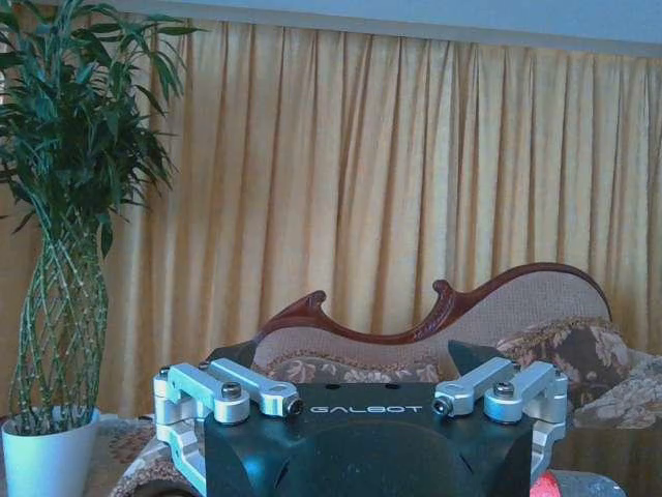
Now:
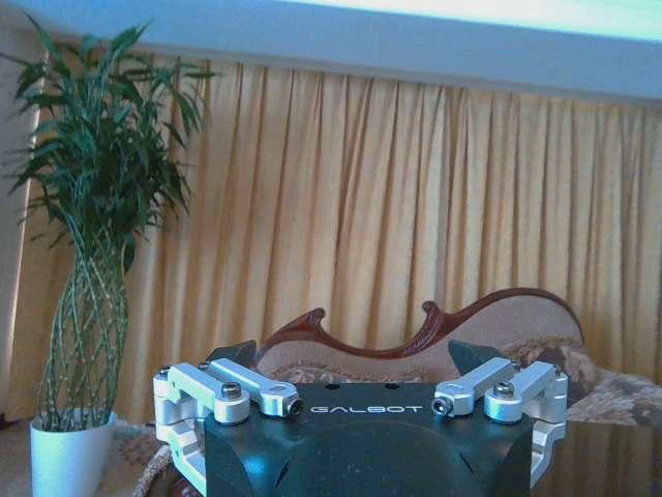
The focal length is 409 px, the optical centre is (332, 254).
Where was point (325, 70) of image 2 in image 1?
[320, 27]
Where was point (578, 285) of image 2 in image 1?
[600, 258]
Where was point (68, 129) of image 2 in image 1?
[23, 93]
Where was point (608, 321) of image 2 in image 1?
[632, 297]
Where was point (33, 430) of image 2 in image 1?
[5, 434]
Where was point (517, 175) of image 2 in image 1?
[533, 140]
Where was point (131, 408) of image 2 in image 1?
[122, 402]
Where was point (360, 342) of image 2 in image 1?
[365, 326]
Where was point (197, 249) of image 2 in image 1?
[185, 229]
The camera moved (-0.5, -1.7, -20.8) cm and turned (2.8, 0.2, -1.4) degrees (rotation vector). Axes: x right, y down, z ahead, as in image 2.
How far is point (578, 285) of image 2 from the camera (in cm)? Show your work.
In image 1: (600, 258)
Lens distortion: small
With the camera's turn undone = (600, 258) rotated by (-2.8, -0.2, 1.4) degrees = (598, 285)
Shift in x = 598 - 578 = 20 px
Pixels from centre = 598 - 332 = 266 px
Depth = (focal length * move right - pixels from centre * move ahead) / shift = (409 * (-0.5) - 266 * (-20.8)) / 20 = (-204.5 - (-5532.8)) / 20 = 5328.3 / 20 = 266.4 cm
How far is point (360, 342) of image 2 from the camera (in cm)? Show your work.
In image 1: (365, 326)
Lens distortion: small
With the camera's turn undone = (365, 326) rotated by (-2.8, -0.2, 1.4) degrees = (362, 348)
Shift in y = 348 - 342 = 6 px, too small to triangulate
Depth by eye: about 254.9 cm
